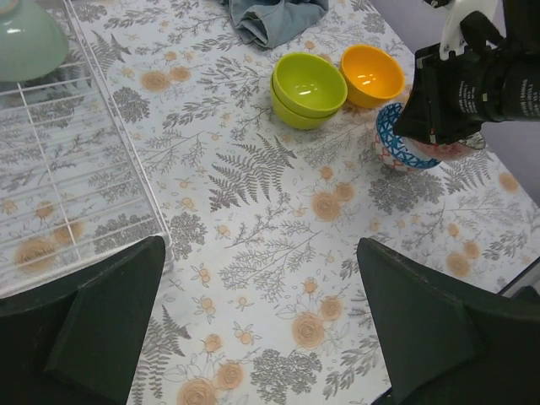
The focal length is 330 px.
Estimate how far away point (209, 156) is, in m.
0.46
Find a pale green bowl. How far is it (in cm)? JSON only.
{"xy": [35, 45], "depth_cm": 38.1}
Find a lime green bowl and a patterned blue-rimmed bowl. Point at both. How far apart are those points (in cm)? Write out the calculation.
Lime green bowl: pixel (293, 120), depth ≈ 48.0 cm
Patterned blue-rimmed bowl: pixel (391, 148), depth ≈ 46.4 cm
Gap in the image plane ≈ 14.3 cm
Depth gap = 48.0 − 46.4 = 1.6 cm
Total distance = √(gap in the image plane² + depth gap²) = √(14.3² + 1.6²) = 14.4 cm
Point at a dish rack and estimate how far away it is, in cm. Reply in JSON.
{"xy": [78, 198], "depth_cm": 39.9}
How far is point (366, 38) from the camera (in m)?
0.65
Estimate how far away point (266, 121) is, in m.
0.51
